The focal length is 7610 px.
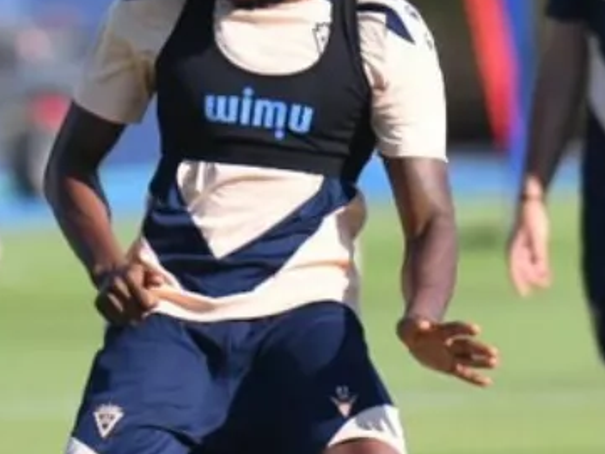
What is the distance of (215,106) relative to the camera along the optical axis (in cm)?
1486

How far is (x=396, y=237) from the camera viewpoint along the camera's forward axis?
215 feet

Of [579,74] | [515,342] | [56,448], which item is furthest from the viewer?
[515,342]

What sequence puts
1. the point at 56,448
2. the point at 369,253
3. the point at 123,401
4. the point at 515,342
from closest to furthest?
the point at 123,401 < the point at 56,448 < the point at 515,342 < the point at 369,253

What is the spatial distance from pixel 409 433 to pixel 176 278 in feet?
64.6

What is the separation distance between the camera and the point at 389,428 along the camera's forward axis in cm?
1473

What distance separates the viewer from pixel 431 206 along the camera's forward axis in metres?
15.0

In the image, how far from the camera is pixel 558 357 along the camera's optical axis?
139 feet

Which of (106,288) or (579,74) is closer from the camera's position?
(106,288)

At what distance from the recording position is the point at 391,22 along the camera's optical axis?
1497 centimetres

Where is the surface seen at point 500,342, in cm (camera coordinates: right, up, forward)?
(115, -67, 4441)

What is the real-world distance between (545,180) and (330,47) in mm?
5874

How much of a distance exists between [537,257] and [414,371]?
828 inches

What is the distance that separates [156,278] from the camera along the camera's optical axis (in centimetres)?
1465

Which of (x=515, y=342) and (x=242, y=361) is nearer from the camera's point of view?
(x=242, y=361)

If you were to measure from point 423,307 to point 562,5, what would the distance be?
624cm

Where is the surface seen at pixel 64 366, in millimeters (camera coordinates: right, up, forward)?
(-1337, -781, 42736)

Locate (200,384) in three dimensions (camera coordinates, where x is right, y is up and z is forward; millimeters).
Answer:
(-197, -304, 14661)

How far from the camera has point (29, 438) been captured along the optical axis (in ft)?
115

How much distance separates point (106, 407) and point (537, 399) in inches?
900

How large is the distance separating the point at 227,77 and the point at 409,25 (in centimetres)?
44

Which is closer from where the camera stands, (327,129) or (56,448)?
(327,129)

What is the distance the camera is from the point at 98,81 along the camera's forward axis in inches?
597
